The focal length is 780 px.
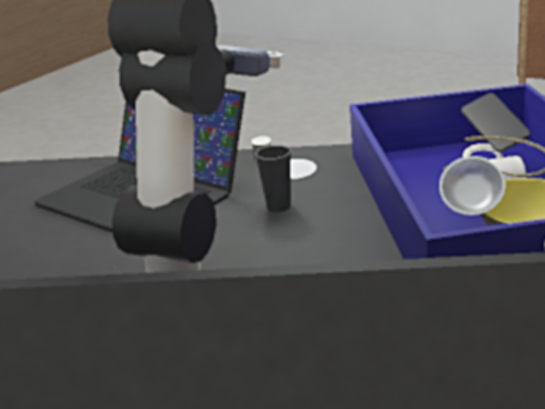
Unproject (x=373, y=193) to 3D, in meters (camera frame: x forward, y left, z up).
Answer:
(1.482, -0.194, 0.021)

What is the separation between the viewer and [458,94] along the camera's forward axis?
163.5cm

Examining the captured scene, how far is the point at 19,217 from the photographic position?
1576 millimetres

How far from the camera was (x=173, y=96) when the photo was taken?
1.056 metres

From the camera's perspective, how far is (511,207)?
1355 millimetres

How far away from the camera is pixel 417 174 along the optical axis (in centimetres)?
156.3

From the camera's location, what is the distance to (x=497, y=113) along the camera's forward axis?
4.873 ft

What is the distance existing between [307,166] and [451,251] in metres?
0.588

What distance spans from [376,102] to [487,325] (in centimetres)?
79.0

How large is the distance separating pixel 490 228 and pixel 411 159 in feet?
1.794

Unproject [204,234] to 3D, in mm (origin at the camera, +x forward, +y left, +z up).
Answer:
(1133, 96, -42)

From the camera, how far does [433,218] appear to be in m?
1.391

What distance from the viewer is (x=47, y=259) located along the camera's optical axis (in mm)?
1412

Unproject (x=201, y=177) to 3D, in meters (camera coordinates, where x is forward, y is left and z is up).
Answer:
(1.600, 0.142, 0.054)

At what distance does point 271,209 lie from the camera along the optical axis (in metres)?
1.483
